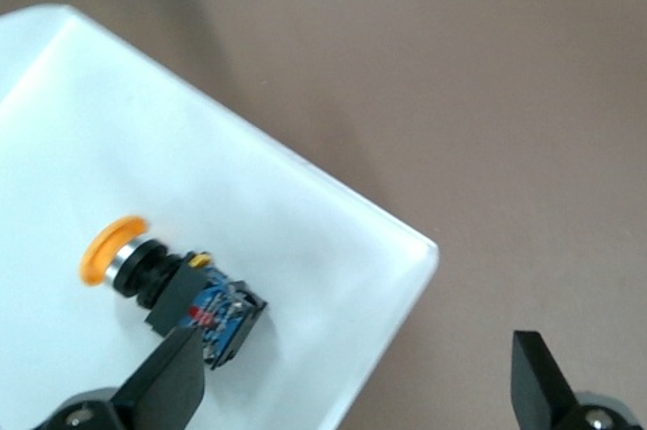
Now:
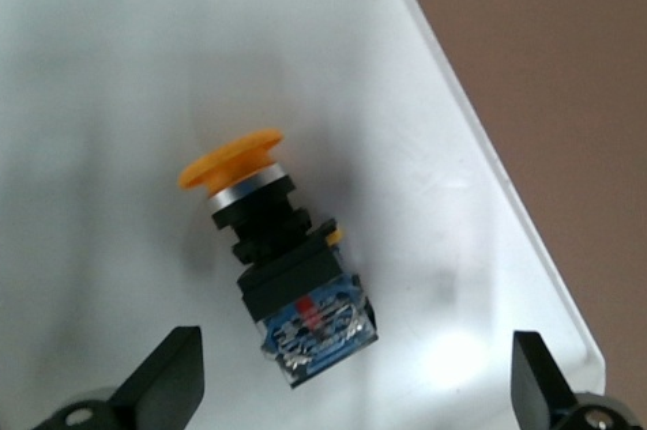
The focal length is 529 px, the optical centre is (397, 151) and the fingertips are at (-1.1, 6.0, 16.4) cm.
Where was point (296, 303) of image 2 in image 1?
[187, 313]
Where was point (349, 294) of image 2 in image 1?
[221, 289]
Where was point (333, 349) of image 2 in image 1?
[227, 330]
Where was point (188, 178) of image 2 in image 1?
[84, 274]
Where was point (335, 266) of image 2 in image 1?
[202, 276]
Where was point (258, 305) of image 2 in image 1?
[161, 327]
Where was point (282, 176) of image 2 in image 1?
[146, 240]
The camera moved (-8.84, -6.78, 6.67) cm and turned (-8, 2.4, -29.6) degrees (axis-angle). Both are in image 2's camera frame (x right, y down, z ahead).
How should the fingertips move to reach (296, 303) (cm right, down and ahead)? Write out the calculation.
Same point in image 1: (187, 313)
Lens distortion: small
Corrected for the turn = (187, 313) rotated by (8, -2.4, 29.6) degrees = (131, 112)
Shift in y = 112 - 303 = -191 px
Pixels from centre = 112 - 151 = -39 px
Depth = (focal length * move down - pixels from centre * move ahead) / shift = (529 * (-6.78) - (-39) * 6.67) / (-191) = (-3586.62 - (-260.13)) / (-191) = -3326.49 / (-191) = 17.4 cm
Right of the camera = (x - centre x) * depth / focal length = (296 - 397) * 17.4 / 529 = -3.3 cm
Down from the camera = (y - centre y) * depth / focal length = (303 - 151) * 17.4 / 529 = 5.0 cm
Offset = (right, down, depth) - fingertips = (-3.3, 5.0, 17.4) - (-1.1, 6.0, 16.4) = (-2.2, -1.0, 1.0) cm
Would the fingertips close on that exact spot? maybe
